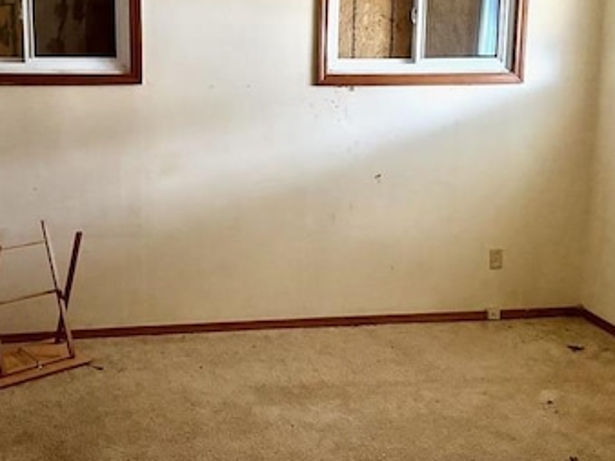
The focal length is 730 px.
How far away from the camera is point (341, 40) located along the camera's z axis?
363cm

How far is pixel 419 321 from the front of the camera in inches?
157

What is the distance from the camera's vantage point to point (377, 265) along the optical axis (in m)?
3.88

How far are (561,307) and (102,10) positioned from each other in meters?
2.88

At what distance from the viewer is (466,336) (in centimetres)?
383

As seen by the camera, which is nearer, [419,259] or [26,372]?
[26,372]

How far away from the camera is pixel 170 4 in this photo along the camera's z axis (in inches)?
130

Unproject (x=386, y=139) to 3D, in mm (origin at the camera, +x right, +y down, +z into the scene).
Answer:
(395, -465, 3724)

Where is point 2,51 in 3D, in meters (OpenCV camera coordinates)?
(-1.43, -0.83, 3.24)

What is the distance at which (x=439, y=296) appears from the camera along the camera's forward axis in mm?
3997

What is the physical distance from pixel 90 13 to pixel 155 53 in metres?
0.37

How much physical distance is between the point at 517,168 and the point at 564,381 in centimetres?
113

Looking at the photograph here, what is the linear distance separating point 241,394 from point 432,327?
126cm

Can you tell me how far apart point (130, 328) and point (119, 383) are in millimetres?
530

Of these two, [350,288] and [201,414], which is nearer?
[201,414]

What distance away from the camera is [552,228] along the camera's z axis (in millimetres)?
4046

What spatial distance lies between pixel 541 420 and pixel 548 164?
58.6 inches

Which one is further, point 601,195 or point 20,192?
point 601,195

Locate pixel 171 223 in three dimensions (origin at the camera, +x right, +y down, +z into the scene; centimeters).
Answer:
(-67, -4, 356)

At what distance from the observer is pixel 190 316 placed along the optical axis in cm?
370

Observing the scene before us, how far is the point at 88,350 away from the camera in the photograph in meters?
3.44
